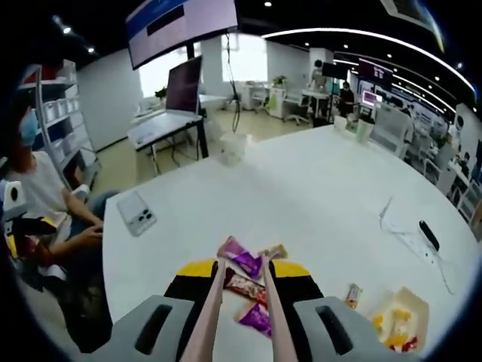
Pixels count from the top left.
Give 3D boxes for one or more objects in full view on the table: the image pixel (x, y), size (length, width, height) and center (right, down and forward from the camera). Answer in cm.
purple candy wrapper: [231, 250]; [8.0, 3.4, 2.1]; [0.1, 12.1, 22.9] cm

